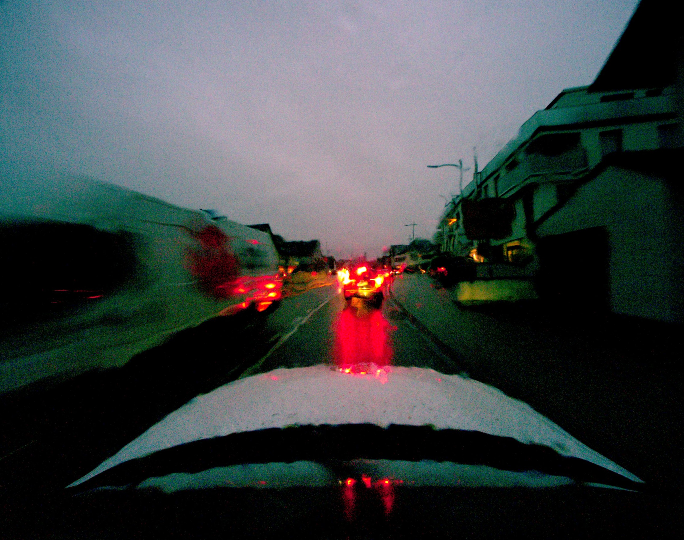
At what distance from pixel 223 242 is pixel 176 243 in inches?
50.0

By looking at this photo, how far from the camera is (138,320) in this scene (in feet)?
9.01

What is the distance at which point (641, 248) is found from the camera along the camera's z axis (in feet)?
18.9

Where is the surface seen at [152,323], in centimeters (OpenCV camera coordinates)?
(-221, 61, 291)

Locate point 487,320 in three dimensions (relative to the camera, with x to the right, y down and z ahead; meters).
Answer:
(3.65, 1.33, 6.66)

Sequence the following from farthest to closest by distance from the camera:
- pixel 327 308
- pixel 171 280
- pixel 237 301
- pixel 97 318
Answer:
pixel 327 308, pixel 237 301, pixel 171 280, pixel 97 318

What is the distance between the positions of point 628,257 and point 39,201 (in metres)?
10.9

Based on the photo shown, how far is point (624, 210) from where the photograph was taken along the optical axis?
20.0 feet

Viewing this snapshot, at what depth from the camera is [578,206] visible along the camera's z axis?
738 cm

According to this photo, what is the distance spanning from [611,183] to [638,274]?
2.29 m

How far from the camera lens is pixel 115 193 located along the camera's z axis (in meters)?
3.10

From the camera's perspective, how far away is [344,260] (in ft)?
37.4

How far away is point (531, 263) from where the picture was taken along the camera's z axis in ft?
30.9

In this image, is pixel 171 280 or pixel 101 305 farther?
pixel 171 280

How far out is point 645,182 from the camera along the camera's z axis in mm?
5633

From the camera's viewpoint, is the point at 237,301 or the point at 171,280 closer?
the point at 171,280

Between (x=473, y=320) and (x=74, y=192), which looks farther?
(x=473, y=320)

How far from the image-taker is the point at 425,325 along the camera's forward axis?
6821 millimetres

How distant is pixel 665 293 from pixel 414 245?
37.0 metres

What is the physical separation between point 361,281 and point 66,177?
31.2 feet

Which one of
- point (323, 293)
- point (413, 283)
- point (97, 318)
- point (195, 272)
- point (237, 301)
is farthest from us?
point (413, 283)

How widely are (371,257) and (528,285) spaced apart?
19.4 ft

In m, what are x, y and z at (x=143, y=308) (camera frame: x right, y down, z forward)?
(-2.23, 0.44, 2.81)
